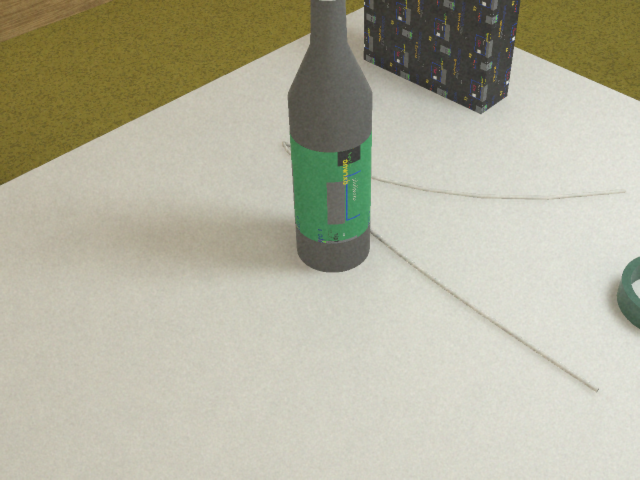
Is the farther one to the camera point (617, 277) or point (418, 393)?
point (617, 277)

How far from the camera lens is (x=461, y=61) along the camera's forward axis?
1.050 metres

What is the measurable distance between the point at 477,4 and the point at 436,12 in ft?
0.211

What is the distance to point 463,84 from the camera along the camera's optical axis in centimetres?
106.7

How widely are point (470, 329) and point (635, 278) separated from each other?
0.178 meters

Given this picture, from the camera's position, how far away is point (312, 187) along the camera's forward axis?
0.805m

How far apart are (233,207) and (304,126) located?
216 mm

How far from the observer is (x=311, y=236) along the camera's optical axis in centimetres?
84.9

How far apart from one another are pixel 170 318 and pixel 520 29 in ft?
8.430

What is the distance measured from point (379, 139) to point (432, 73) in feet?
0.417

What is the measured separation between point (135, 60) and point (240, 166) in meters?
2.154

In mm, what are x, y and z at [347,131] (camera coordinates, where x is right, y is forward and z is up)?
(24, 761, 95)

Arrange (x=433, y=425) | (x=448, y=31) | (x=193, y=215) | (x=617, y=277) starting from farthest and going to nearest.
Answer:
(x=448, y=31)
(x=193, y=215)
(x=617, y=277)
(x=433, y=425)

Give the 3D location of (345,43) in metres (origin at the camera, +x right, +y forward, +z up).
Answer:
(0.022, 0.733, 0.166)

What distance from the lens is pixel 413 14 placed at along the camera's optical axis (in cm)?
106.7

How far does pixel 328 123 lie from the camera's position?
75.1 centimetres

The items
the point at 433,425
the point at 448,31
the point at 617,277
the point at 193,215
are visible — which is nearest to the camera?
the point at 433,425

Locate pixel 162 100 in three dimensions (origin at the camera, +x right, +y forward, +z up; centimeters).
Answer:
(-51.3, 282.8, 45.4)

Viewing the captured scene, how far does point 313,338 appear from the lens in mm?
810

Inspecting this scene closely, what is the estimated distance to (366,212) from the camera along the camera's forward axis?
84.5 cm

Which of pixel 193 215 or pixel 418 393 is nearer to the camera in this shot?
pixel 418 393

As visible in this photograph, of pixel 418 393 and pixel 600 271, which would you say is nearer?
pixel 418 393

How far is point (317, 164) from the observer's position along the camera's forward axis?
2.572 ft
